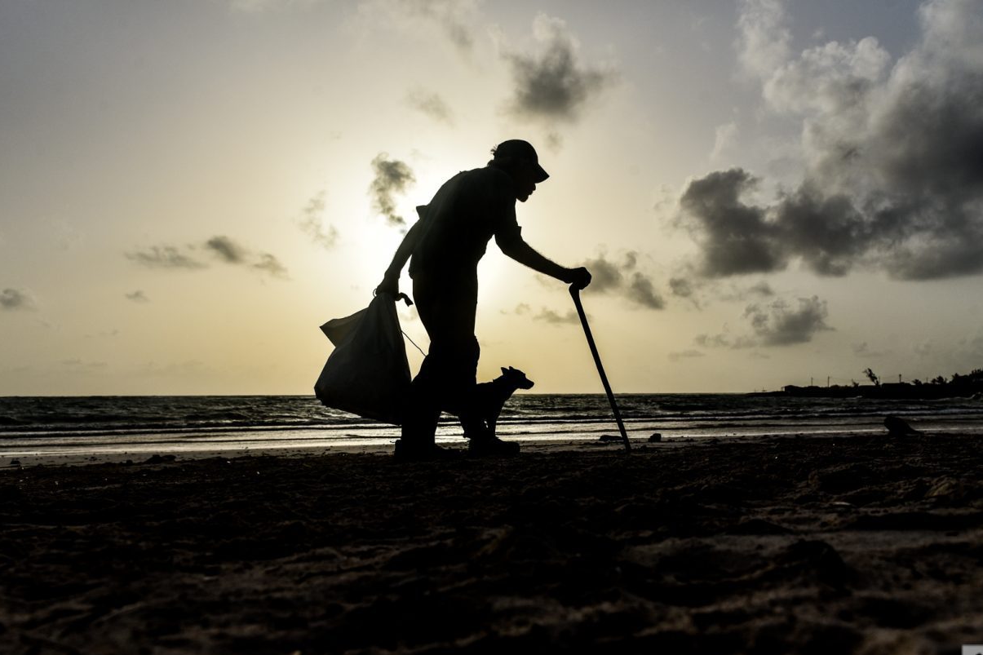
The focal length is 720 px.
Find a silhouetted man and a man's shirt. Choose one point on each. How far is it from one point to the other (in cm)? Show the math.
Silhouetted man: at (457, 289), depth ≈ 362.1 cm
Man's shirt: at (463, 224), depth ≈ 356.7 cm
Difference in the image plane ≈ 31.6 cm
Depth difference = 362.1 - 356.7 = 5.4 cm
Straight-line distance = sqrt(difference in the image plane^2 + depth difference^2) = sqrt(31.6^2 + 5.4^2) = 32.1 cm
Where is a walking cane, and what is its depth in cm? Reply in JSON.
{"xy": [599, 366], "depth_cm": 403.6}
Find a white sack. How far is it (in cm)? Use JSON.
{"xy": [366, 363], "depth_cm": 362.4}
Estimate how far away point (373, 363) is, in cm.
362.9
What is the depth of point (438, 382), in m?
3.616
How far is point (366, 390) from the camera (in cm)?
355.9
